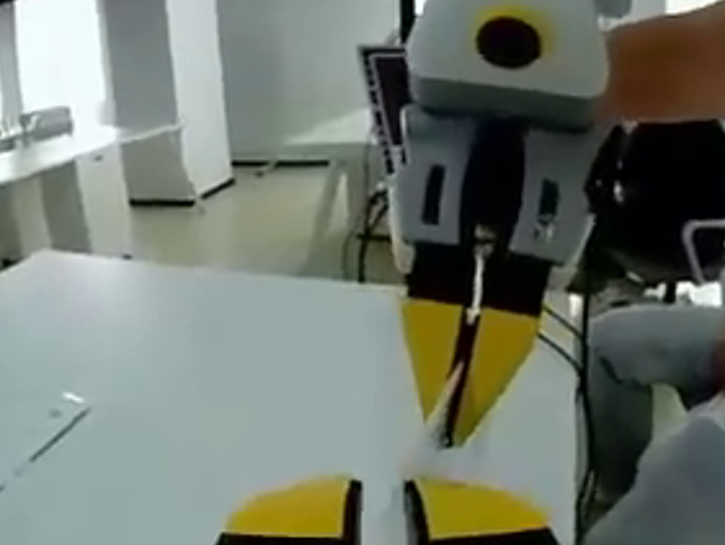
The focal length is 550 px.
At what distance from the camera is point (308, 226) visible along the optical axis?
11.844 feet

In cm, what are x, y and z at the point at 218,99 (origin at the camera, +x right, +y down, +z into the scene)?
(-130.1, -152.2, 457.3)

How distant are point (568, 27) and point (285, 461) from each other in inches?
19.97

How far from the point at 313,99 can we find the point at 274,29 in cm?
76.6

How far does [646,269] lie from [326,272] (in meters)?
1.632

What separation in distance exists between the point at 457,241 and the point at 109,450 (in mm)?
541

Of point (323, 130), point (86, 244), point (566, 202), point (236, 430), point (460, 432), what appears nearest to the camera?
point (460, 432)

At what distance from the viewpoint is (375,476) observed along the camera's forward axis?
20.66 inches

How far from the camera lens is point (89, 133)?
12.729 feet

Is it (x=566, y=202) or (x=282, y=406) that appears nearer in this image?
(x=566, y=202)

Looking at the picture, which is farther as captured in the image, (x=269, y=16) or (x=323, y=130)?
(x=269, y=16)

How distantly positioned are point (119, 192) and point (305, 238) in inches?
49.78

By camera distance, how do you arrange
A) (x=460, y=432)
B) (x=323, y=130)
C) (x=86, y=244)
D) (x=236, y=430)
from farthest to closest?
(x=86, y=244), (x=323, y=130), (x=236, y=430), (x=460, y=432)

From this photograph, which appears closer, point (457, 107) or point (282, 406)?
point (457, 107)

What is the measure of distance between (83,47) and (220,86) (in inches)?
67.53

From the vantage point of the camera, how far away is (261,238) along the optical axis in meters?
3.442

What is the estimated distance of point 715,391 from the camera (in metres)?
0.884

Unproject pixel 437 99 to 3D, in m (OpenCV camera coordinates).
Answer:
(0.030, -0.068, 0.207)

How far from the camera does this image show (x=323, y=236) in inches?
129.09

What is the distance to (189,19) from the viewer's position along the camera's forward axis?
405.2cm

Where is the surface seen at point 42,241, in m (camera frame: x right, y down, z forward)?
(-2.210, -0.169, 3.300)

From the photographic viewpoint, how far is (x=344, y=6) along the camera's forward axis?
14.235 feet

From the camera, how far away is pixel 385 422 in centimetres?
60.7
